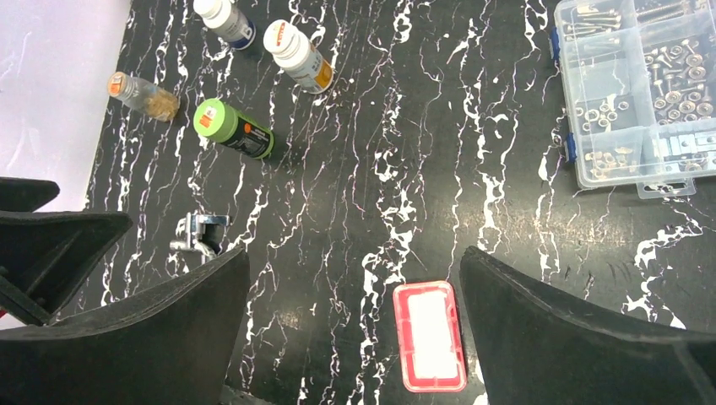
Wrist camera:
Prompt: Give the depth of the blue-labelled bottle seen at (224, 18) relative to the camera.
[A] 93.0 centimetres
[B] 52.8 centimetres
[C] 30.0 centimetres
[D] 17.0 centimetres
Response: B

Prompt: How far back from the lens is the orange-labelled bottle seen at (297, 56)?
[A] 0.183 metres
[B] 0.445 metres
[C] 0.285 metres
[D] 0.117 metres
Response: B

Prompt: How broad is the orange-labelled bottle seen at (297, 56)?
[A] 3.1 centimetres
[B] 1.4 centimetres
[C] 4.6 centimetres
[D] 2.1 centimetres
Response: C

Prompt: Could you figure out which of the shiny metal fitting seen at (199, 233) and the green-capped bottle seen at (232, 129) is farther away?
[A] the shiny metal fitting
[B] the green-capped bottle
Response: A

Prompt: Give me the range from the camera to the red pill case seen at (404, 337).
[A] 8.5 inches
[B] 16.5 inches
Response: B

